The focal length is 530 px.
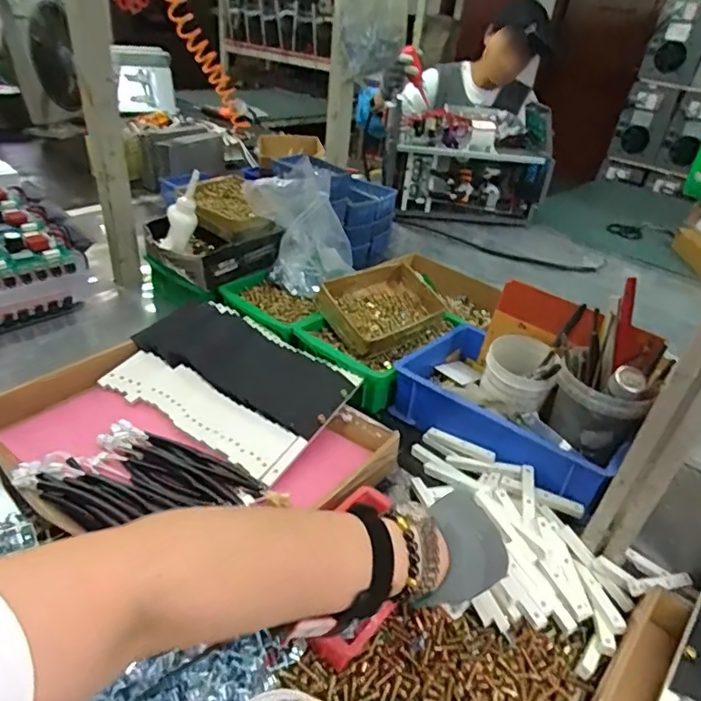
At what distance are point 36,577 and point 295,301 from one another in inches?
28.02

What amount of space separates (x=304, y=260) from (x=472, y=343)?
34.3 cm

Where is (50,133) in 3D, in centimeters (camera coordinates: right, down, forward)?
(-124.1, -89.6, 216.6)

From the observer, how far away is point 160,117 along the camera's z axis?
2059 millimetres

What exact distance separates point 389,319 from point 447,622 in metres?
0.481

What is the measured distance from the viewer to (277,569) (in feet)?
1.062

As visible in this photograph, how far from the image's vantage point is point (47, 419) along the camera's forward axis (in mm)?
710

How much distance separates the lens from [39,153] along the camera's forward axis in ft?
6.843

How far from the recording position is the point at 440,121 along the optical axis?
1.401 m

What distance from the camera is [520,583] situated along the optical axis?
51.7cm

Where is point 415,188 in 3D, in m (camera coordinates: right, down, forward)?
(0.185, -0.461, 1.489)

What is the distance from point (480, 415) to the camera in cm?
67.5

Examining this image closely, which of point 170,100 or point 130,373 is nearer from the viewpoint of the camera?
point 130,373

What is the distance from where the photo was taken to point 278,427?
0.687 m

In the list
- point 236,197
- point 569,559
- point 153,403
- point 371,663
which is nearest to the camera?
point 371,663

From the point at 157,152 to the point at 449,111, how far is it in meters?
0.839

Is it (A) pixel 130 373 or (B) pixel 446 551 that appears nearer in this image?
(B) pixel 446 551

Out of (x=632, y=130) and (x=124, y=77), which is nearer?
(x=632, y=130)

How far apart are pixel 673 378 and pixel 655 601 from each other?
23.1 centimetres

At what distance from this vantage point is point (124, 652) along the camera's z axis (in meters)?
0.275

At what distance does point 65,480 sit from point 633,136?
2342 millimetres

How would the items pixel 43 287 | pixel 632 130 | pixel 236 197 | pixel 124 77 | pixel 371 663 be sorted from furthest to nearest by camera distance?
pixel 124 77
pixel 632 130
pixel 236 197
pixel 43 287
pixel 371 663

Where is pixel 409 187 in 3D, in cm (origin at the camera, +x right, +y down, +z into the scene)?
(16.7, -46.4, 148.9)
